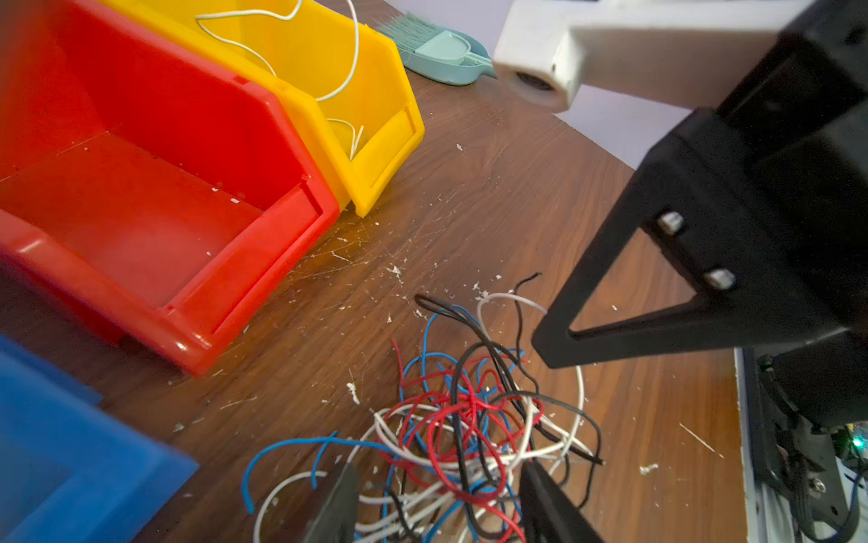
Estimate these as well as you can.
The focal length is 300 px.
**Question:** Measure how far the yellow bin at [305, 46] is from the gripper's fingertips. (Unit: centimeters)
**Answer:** That's about 31.5 centimeters.

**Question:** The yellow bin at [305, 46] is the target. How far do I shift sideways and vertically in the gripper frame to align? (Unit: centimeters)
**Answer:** Go 10.9 centimeters to the left and 14.8 centimeters up.

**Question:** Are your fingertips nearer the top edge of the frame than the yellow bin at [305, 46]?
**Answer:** Nope.

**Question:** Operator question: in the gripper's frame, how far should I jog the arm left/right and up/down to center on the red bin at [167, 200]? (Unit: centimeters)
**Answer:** Aligning the claw with the red bin at [167, 200] in the gripper's frame takes 17.5 centimeters to the left and 5.0 centimeters up.

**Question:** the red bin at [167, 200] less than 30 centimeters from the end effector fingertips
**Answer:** Yep.

